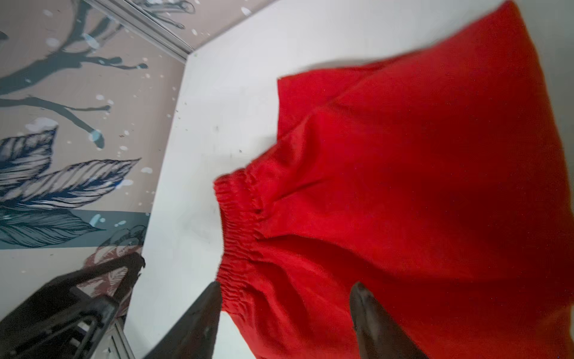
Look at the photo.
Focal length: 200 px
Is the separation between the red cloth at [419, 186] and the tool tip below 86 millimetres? no
